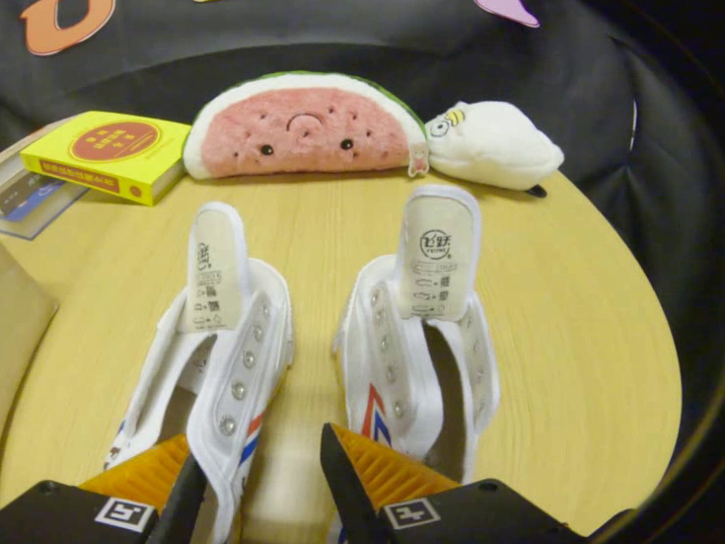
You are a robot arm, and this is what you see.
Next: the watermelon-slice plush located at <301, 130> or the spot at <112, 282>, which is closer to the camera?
the spot at <112, 282>
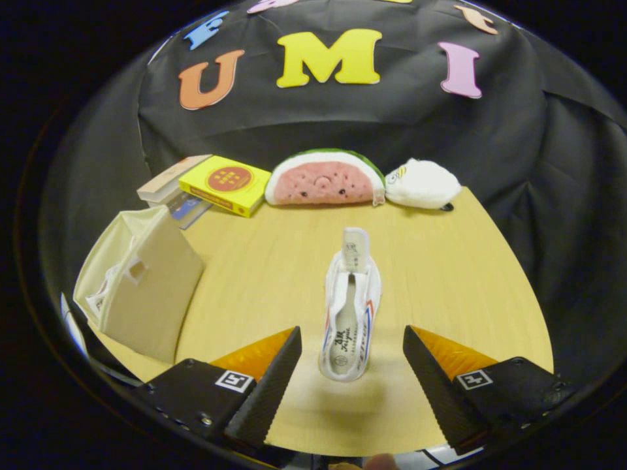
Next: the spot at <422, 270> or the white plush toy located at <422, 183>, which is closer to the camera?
the spot at <422, 270>
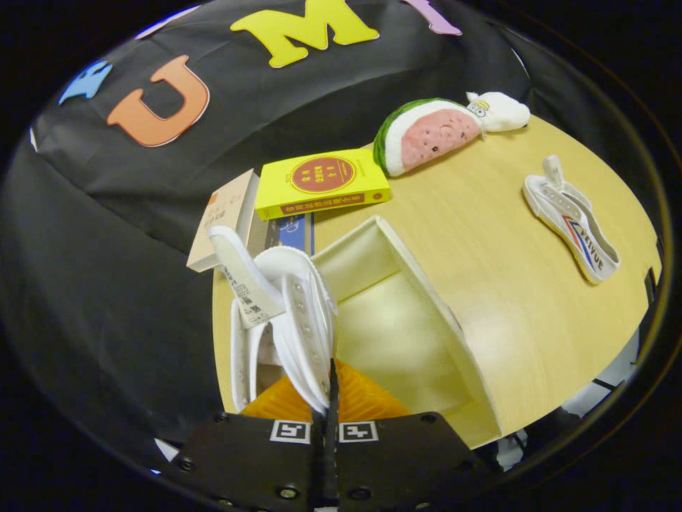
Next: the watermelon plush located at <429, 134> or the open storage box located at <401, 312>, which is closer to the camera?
the open storage box
